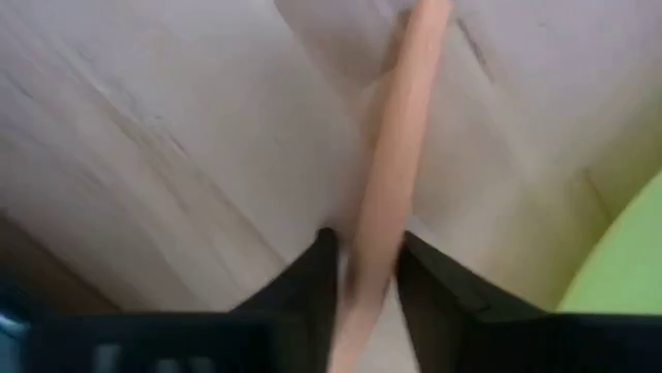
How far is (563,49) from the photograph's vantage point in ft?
0.32

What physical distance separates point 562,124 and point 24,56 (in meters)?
0.15

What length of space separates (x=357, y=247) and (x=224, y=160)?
47 millimetres

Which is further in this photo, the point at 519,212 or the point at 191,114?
the point at 519,212

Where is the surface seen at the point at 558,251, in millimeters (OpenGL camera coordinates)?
(85, -24, -125)

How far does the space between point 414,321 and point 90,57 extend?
10.7 cm

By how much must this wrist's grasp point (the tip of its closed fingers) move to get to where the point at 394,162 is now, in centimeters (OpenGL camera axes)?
(0.6, 2.6, 1.7)

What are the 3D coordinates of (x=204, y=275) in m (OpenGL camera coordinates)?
(-0.043, -0.029, -0.109)

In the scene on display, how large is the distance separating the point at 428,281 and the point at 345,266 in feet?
0.12

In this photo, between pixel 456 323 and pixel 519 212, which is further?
pixel 519 212

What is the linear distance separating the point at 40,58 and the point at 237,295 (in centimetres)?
8.6

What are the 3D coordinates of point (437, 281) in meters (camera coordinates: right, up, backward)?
(0.022, -0.020, -0.070)

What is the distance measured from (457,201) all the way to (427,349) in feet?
0.17

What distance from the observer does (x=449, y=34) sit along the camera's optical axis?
0.306ft

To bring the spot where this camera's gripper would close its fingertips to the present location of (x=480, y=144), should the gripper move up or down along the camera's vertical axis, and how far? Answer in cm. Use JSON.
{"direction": "up", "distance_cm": 3.2}

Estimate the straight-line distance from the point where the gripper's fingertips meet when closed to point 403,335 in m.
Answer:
0.05

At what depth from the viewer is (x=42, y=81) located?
85 millimetres

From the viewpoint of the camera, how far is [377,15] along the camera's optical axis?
3.52 inches

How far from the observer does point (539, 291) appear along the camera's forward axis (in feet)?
0.43

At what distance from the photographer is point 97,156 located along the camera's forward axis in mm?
92

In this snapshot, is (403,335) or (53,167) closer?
(53,167)

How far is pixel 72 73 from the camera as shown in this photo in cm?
8.5

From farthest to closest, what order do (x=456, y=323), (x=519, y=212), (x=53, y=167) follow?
(x=519, y=212) > (x=53, y=167) > (x=456, y=323)

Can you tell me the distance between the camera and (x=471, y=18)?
3.64 inches

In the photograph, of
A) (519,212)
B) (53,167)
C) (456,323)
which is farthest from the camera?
(519,212)

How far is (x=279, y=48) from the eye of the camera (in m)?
0.09

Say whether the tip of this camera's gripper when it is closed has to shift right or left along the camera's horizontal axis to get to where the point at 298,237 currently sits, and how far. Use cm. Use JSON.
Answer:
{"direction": "left", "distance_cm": 2.2}
